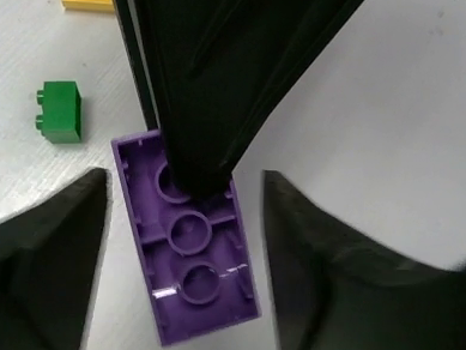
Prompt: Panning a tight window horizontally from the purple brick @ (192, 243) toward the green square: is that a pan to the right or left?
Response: left

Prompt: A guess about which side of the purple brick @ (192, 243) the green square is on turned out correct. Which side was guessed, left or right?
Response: left

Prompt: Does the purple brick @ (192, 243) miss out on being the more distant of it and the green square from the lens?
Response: yes

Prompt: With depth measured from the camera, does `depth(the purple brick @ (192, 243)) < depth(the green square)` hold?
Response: yes

